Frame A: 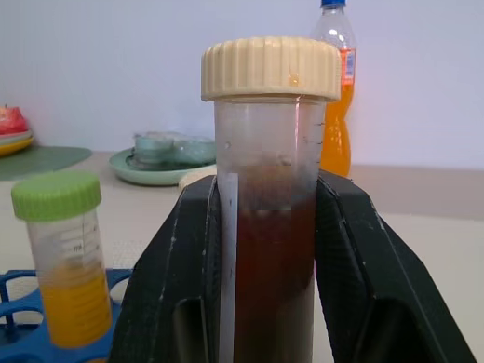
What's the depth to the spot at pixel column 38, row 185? 15.0 cm
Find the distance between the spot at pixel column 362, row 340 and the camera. 6.4 cm
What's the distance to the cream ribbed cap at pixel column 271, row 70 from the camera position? 7.4 cm
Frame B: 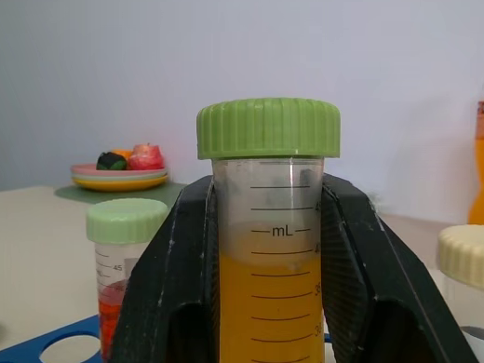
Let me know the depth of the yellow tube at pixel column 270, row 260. 8.6 cm
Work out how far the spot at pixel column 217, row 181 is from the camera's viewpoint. 9.1 cm
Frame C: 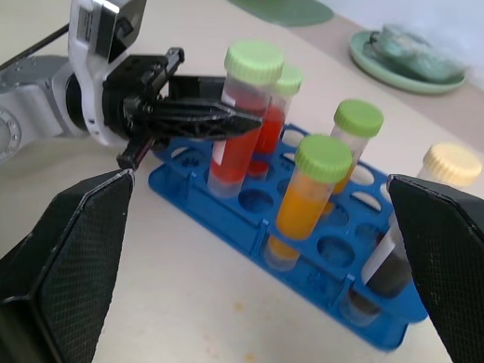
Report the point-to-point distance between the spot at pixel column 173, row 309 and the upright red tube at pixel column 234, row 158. 11.7 cm
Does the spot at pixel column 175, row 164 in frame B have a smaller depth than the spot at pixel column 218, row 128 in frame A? No
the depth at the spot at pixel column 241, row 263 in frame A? 8.4 cm
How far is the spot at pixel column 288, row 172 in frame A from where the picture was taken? 8.0 cm
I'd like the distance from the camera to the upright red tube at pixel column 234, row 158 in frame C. 26.4 cm
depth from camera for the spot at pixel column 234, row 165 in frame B 8.6 cm
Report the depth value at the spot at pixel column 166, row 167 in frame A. 52.4 cm
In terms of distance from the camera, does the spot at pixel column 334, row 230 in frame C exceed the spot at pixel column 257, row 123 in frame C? Yes
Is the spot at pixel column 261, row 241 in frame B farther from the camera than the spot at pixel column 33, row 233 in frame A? No
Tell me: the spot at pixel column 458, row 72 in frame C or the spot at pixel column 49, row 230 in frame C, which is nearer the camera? The spot at pixel column 49, row 230 in frame C
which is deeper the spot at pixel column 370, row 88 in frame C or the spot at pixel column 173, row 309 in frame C The spot at pixel column 370, row 88 in frame C
